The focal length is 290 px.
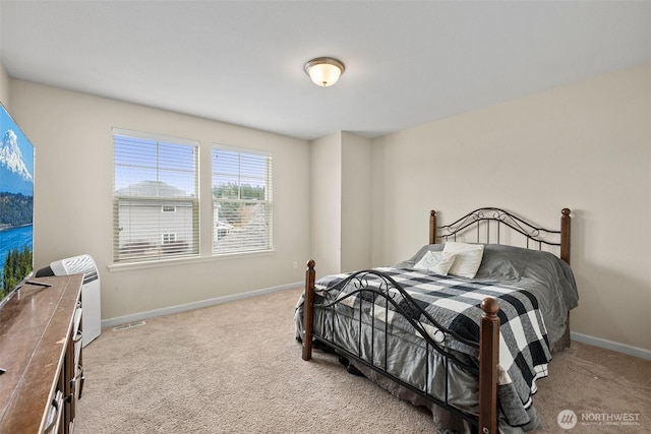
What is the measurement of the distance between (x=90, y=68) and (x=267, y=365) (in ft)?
9.46

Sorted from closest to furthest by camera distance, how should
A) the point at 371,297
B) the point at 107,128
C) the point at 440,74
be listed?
1. the point at 371,297
2. the point at 440,74
3. the point at 107,128

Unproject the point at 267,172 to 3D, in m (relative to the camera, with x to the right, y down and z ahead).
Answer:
(-0.88, -0.67, 4.43)

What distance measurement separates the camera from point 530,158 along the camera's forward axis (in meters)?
3.05

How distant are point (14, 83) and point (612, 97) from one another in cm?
533

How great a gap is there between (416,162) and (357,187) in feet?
3.07

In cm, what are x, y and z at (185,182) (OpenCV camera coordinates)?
(-175, -43, 368)

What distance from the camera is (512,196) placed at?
3.18m

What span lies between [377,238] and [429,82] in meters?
2.46

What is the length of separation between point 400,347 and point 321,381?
687 millimetres

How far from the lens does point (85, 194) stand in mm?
3002

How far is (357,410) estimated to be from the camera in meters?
1.83

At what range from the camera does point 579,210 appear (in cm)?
275

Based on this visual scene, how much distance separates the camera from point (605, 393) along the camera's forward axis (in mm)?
1980

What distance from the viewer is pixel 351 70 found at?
2.52m

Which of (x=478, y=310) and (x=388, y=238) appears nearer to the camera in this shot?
(x=478, y=310)

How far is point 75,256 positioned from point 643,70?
537cm

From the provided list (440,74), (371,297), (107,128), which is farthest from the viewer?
(107,128)

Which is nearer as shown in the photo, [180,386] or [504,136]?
[180,386]

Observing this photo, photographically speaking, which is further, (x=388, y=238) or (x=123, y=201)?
(x=388, y=238)

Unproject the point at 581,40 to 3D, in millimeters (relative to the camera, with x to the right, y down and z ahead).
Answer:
(1819, -1259, 2092)

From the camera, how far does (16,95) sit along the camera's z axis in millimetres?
2656

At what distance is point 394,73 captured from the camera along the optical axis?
101 inches
